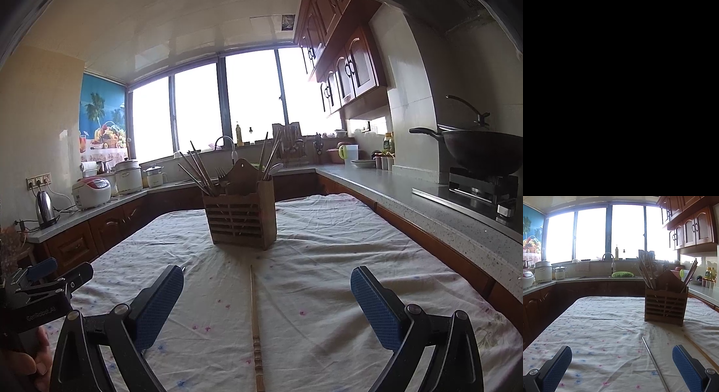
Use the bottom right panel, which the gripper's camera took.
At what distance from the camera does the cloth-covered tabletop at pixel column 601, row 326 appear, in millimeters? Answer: 415
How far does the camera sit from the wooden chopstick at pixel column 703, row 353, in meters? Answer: 0.229
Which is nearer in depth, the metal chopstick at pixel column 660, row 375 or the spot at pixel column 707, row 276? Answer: metal chopstick at pixel column 660, row 375
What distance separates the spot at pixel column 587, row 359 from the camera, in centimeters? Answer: 24.8
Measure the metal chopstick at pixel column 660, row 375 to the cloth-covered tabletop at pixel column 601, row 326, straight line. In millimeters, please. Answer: 269
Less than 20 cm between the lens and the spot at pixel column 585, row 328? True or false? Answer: False.
